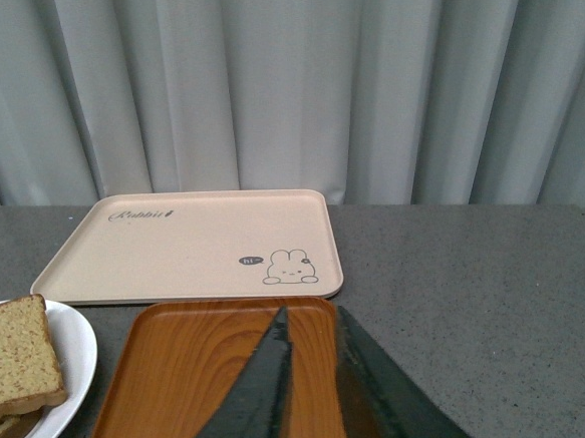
(1) Does the TCP fall short of the plate located at column 71, row 331 after 50 cm along its heading?
Solution: No.
(2) I need to line up with the plate located at column 71, row 331. How far sideways? Report lengths in cm. Leave out the unit. Use signs: + is left.
Solution: +20.3
(3) In the image from the wrist camera, what shift lines the gripper up on the wood-grain tray located at column 185, row 354? Report lengths in cm. Leave out the unit. Count left and down as positive.
Solution: (+9.2, +23.8)
